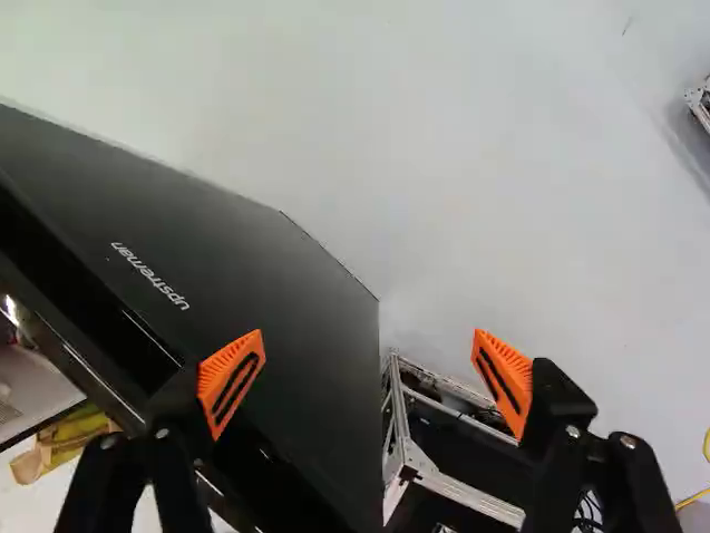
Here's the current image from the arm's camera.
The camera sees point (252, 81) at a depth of ninety-three centimetres.
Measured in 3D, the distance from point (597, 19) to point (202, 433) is one hundred forty-one centimetres.
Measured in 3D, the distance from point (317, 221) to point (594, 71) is one hundred three centimetres.
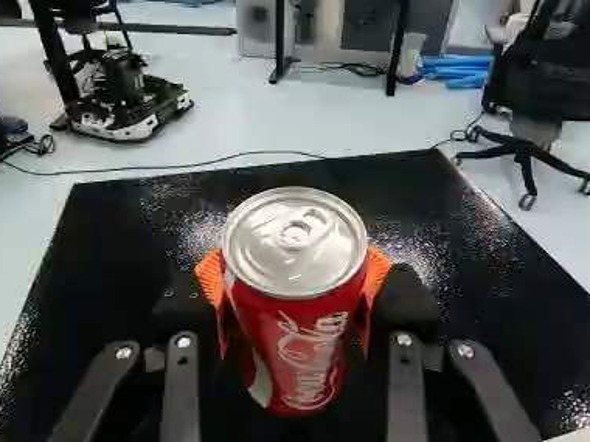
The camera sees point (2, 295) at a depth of one hundred twenty-five centimetres.
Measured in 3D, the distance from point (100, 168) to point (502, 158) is two hundred eleven centimetres.
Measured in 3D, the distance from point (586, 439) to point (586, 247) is one hundred sixty-four centimetres.
